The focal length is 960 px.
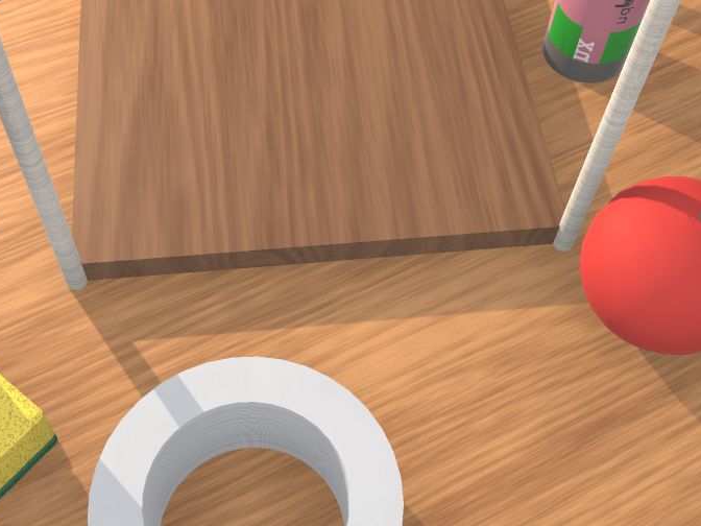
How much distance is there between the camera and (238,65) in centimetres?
50.7

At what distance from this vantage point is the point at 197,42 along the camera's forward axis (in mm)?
514

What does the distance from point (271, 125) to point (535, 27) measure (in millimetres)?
173

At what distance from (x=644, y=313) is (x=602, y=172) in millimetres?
64

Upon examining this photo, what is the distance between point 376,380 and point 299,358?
0.036 metres

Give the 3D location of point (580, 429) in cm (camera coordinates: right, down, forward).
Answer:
(10.0, 7.3, 42.2)

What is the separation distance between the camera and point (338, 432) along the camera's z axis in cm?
36.5

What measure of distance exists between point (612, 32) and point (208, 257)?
0.783ft

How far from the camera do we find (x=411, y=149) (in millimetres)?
481

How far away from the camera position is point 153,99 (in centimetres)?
49.1

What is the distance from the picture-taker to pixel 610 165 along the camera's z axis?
501 millimetres

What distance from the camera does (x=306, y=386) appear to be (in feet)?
1.228

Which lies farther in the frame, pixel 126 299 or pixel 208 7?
pixel 208 7

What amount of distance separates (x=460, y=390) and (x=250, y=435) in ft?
0.317

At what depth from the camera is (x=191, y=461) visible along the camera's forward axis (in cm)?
39.5

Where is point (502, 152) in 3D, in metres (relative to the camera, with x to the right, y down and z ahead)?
(0.076, -0.055, 0.483)

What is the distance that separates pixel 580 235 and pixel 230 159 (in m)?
0.177

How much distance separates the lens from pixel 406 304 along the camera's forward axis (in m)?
0.451

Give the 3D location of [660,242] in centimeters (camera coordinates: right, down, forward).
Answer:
(12.6, -0.8, 39.3)
